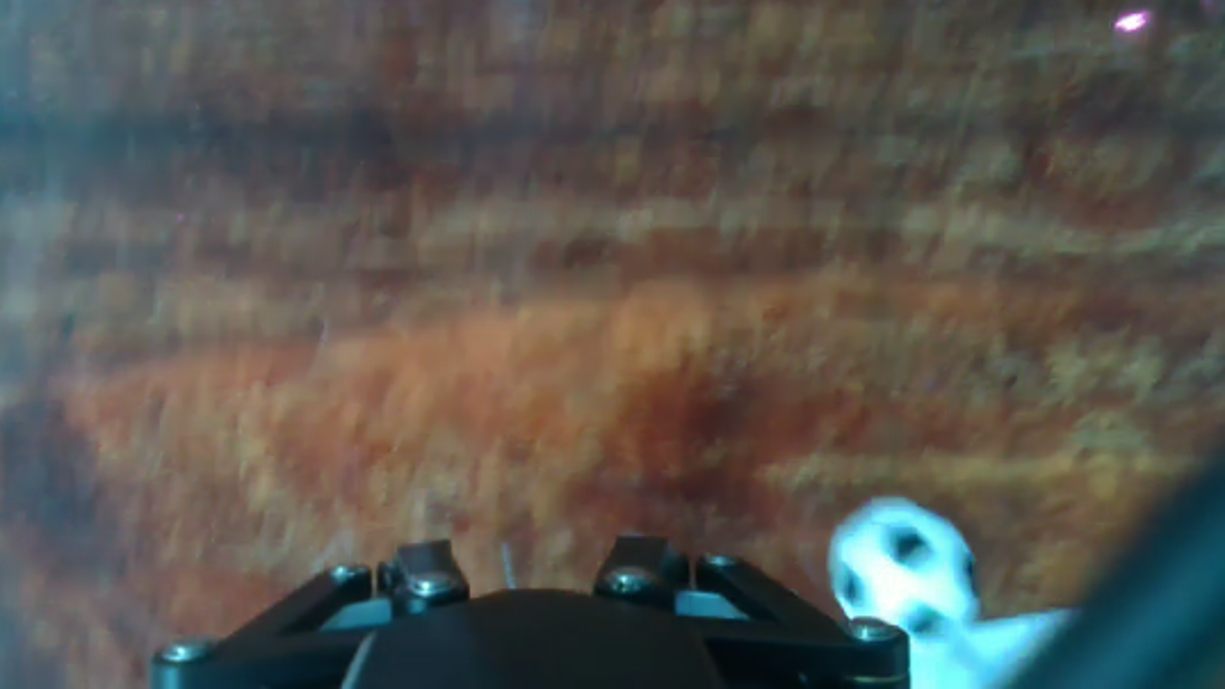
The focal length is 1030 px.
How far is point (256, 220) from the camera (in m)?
0.281
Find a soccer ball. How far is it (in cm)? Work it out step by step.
Location: (899, 562)
Opposite edges: (834, 542), (977, 596)
Size in the image = sqrt((977 - 834)^2 + (596 - 542)^2) = 153 px
Real size ≈ 4.1 cm
Depth = focal length * real size / size in the image = 1030 * 4.1 / 153 = 27.6 cm
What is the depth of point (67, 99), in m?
0.279
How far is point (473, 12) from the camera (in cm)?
28.3
